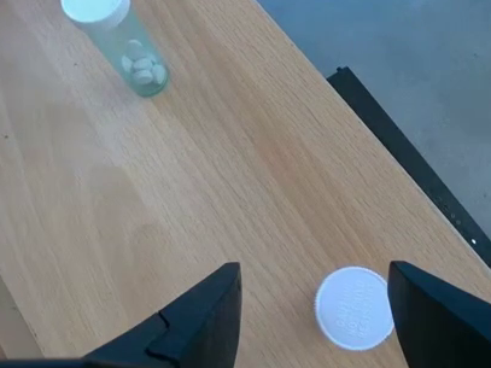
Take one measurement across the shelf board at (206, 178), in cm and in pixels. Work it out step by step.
Physical size ≈ 19.8 cm
Endpoints: (31, 331), (322, 78)
Size in pixels = √((322 - 31)² + (331 - 78)²) = 386 px
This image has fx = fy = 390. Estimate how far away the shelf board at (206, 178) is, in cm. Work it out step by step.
Depth = focal length · physical size / size in pixels = 390 · 19.8 / 386 = 20.0 cm
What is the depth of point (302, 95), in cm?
21.4
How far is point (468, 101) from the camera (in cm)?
122.8
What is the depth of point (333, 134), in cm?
20.8
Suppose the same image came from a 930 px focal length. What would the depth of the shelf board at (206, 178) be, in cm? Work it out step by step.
Depth = focal length · physical size / size in pixels = 930 · 19.8 / 386 = 47.7 cm
